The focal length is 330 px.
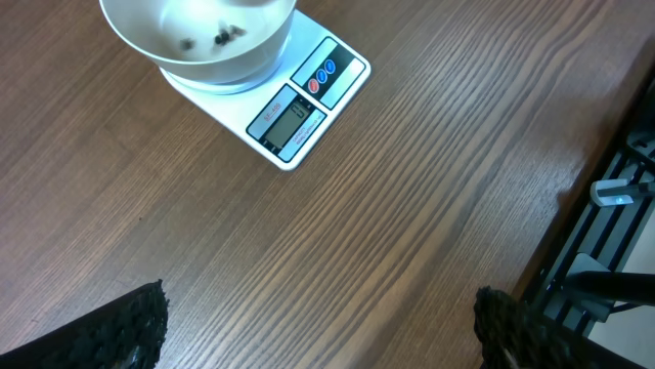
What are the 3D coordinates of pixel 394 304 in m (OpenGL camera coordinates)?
(0.063, -0.115, -0.321)

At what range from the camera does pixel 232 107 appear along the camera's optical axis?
331mm

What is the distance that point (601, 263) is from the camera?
0.33 m

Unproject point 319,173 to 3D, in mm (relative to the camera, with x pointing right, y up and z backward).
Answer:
(-10, 12, -345)

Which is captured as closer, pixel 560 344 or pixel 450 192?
pixel 560 344

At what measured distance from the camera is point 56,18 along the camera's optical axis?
1.222ft

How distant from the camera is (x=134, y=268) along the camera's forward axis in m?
0.32

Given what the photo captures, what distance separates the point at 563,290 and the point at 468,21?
0.31m

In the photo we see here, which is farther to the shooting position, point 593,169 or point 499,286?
point 593,169

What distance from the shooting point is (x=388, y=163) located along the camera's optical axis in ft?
1.15

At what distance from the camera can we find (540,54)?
381mm

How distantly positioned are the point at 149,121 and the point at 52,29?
163 millimetres

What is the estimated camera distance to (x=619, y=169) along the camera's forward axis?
34.1 centimetres

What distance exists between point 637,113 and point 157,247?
0.52 m

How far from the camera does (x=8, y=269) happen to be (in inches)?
12.45

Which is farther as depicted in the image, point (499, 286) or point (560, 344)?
point (499, 286)

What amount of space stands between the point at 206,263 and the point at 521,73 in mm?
399
